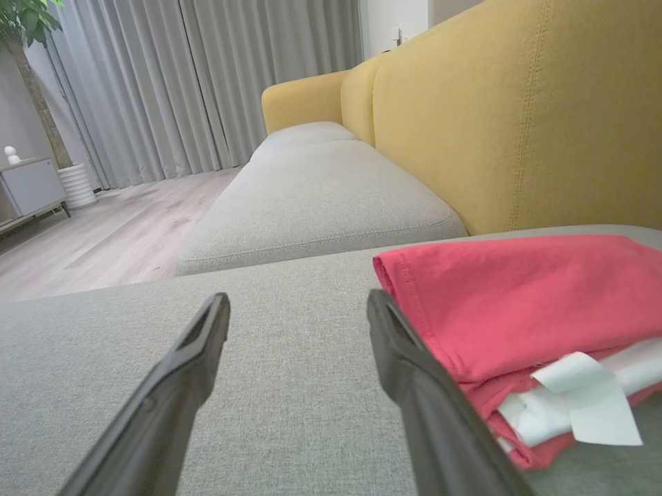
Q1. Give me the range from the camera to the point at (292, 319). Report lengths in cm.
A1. Approx. 29.5 cm

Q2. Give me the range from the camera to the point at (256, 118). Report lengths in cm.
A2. Approx. 349.1 cm

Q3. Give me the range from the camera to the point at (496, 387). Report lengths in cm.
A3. Approx. 18.6 cm

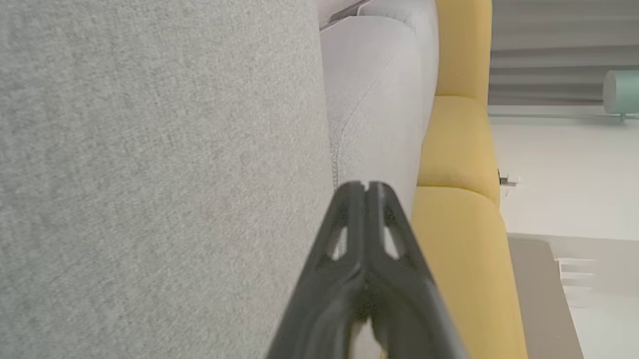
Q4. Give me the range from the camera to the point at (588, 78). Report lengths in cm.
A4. Approx. 341.6 cm

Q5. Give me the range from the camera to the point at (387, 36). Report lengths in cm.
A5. Approx. 122.3 cm

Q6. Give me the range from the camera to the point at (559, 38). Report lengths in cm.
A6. Approx. 334.3 cm

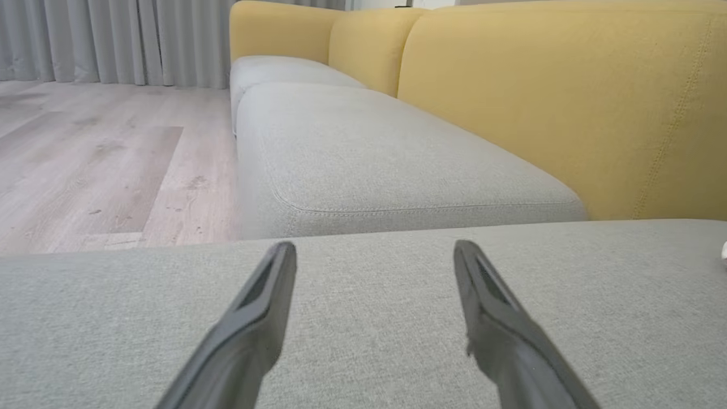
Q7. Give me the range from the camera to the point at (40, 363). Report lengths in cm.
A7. Approx. 20.2 cm

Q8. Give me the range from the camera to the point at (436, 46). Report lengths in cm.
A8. Approx. 130.7 cm

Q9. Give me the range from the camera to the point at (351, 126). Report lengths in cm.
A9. Approx. 83.5 cm

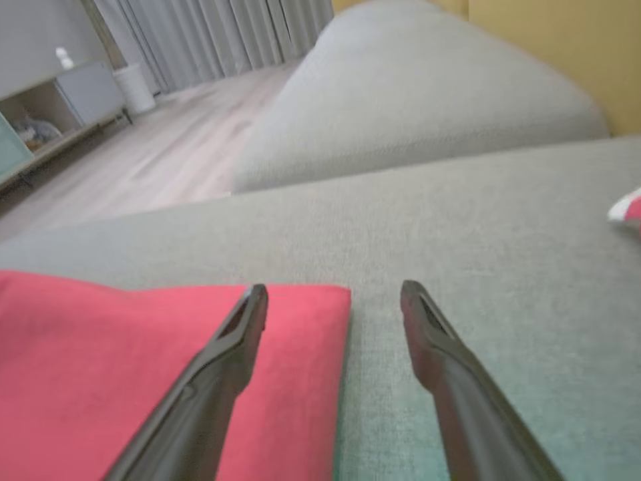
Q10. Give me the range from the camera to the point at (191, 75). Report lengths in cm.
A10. Approx. 352.0 cm

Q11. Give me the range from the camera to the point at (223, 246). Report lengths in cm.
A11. Approx. 26.3 cm

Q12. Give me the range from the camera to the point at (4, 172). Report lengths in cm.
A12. Approx. 178.5 cm

